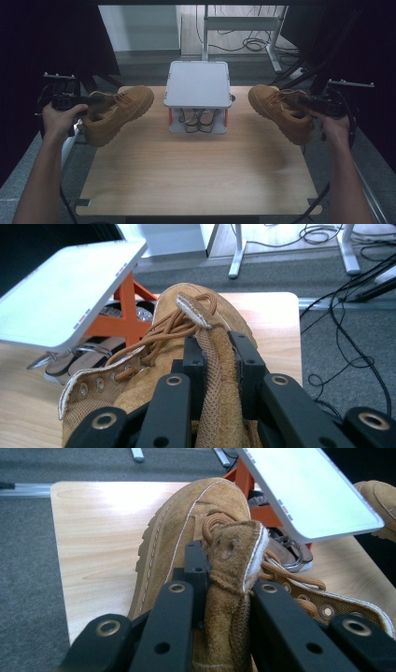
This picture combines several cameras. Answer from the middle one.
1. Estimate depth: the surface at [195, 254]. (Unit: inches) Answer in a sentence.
The estimated depth of the surface at [195, 254] from the camera is 69.9in.
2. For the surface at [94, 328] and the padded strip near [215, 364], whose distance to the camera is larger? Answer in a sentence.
Of the surface at [94, 328] and the padded strip near [215, 364], the one with the larger depth is the surface at [94, 328].
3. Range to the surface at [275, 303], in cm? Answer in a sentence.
The camera sees the surface at [275, 303] at a depth of 43.1cm.
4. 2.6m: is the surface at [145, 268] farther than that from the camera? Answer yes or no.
No
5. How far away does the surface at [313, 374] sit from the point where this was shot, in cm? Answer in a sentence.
Seen from the camera, the surface at [313, 374] lies at a depth of 96.4cm.
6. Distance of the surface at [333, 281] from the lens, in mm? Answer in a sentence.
Along the camera's viewing axis, the surface at [333, 281] is 1267mm out.
